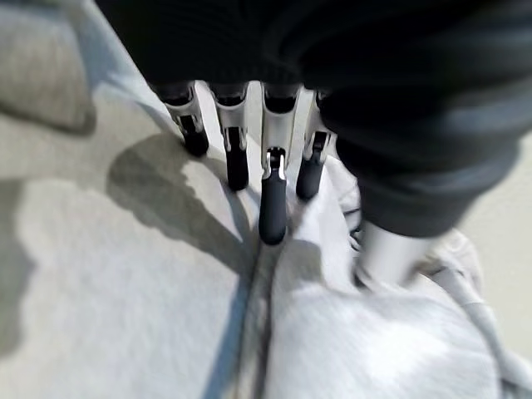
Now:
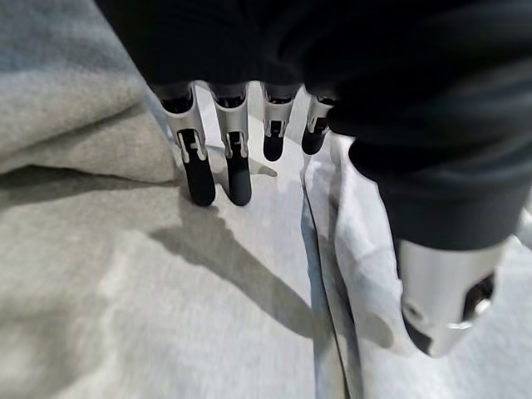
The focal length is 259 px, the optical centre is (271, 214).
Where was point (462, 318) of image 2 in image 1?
moved
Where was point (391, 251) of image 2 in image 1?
[330, 294]
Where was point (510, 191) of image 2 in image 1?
on the gripper
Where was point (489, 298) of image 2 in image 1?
moved
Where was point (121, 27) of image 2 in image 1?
on the gripper
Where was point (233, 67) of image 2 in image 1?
on the gripper
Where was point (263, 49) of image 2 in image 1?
on the gripper
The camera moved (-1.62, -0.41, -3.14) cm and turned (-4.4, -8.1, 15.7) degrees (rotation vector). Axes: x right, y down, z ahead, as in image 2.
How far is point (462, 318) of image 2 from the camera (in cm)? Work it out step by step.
In image 1: it moved, so can't triangulate
Depth by eye ≈ 7.5 cm
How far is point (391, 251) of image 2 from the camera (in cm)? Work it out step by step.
In image 1: (330, 294)
Lens distortion: small
With the camera's turn undone = (330, 294) rotated by (4.4, 8.1, -15.7) degrees = (386, 252)
Shift in x = 386 - 391 = -5 px, too small to triangulate
Depth by eye ≈ 14.2 cm
